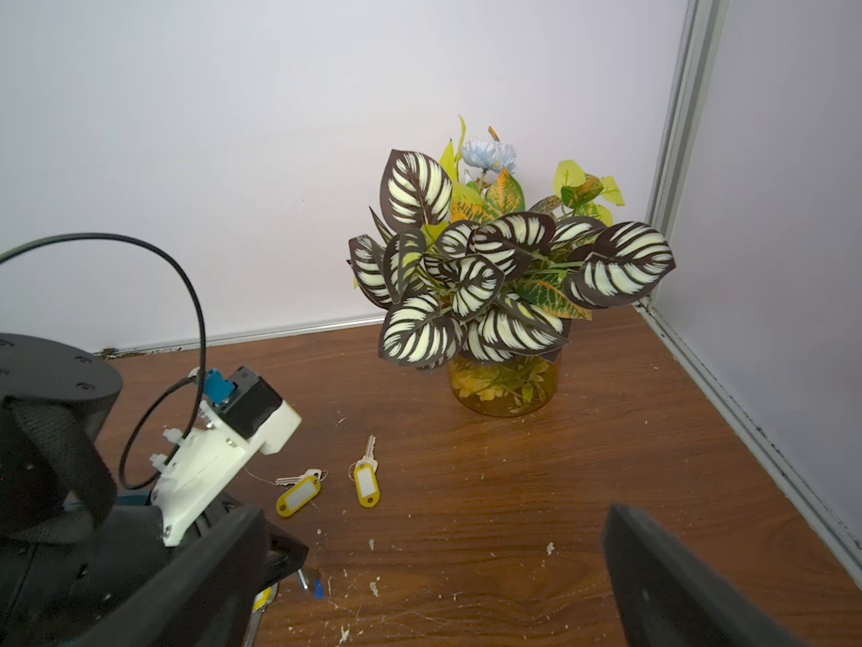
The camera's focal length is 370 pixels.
Tell me the gap between the fingertips and the yellow-tagged key at pixel x=368, y=490.
Answer: 33.3 centimeters
Current distance from fingertips to the potted plant at pixel x=482, y=270?
Answer: 17.6 centimeters
